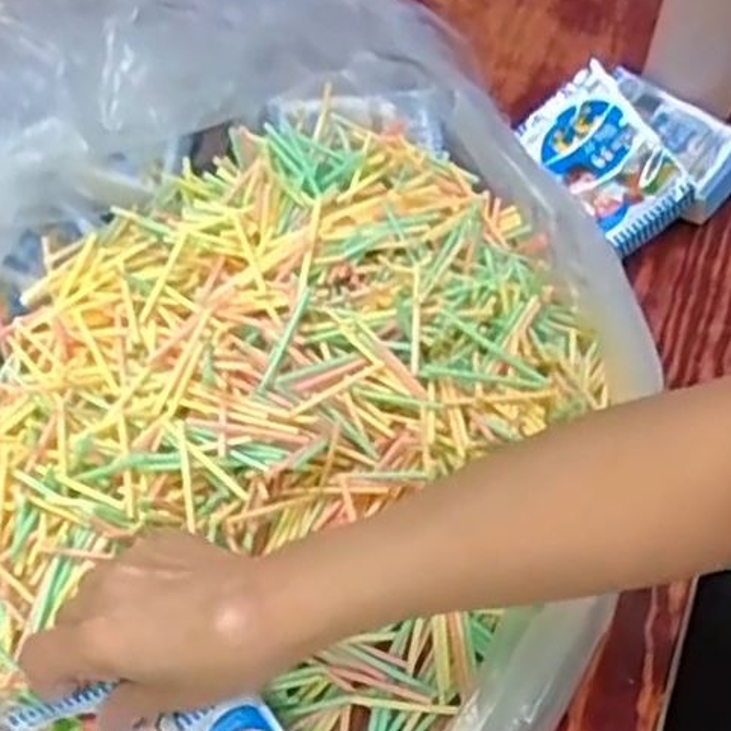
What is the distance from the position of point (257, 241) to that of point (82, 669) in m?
0.268

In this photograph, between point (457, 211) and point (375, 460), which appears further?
point (457, 211)

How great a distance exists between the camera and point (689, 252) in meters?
0.640

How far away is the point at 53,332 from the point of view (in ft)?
1.885

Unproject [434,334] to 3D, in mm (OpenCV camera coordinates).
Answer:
(38, -14, 539)

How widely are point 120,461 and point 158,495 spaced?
0.024m

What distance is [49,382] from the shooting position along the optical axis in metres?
0.550

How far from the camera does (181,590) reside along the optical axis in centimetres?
41.0

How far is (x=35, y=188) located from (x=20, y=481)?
16.9cm

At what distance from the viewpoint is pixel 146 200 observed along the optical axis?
2.094ft

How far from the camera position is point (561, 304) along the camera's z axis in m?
0.592

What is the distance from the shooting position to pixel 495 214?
61.7 cm

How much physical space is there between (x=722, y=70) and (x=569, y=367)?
299 millimetres

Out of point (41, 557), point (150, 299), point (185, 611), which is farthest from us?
point (150, 299)

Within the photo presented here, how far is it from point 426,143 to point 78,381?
25.9cm

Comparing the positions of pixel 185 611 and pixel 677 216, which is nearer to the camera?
pixel 185 611

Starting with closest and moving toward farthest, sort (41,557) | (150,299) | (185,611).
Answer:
(185,611) → (41,557) → (150,299)

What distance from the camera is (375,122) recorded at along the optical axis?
65.8 cm

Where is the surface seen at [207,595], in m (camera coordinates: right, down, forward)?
(-0.066, 0.096, 0.407)

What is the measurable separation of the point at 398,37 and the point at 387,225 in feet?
0.430

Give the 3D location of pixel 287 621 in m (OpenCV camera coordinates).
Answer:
(-0.031, 0.103, 0.389)

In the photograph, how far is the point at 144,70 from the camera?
595 mm

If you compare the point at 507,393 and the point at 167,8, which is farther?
the point at 167,8
